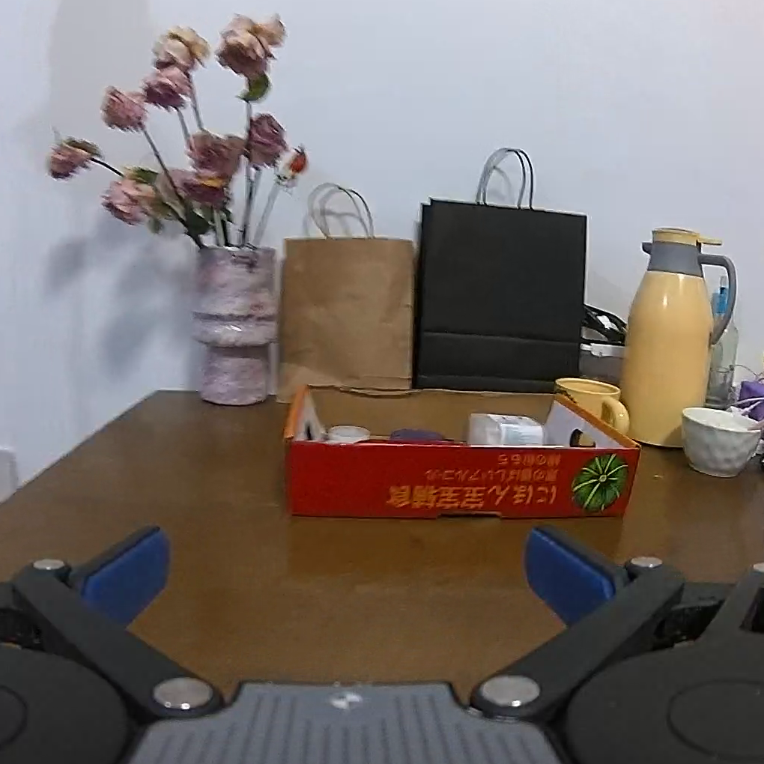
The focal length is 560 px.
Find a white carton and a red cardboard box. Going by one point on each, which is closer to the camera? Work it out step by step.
White carton: at (506, 429), depth ≈ 62.8 cm
Red cardboard box: at (458, 485), depth ≈ 47.1 cm
Comparison: 47.1 < 62.8
Closer: red cardboard box
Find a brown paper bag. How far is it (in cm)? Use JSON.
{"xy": [345, 313], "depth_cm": 85.2}
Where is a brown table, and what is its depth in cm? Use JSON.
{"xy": [218, 598], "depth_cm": 35.1}
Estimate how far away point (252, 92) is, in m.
0.608
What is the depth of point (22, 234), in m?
0.894
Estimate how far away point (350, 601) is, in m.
0.356
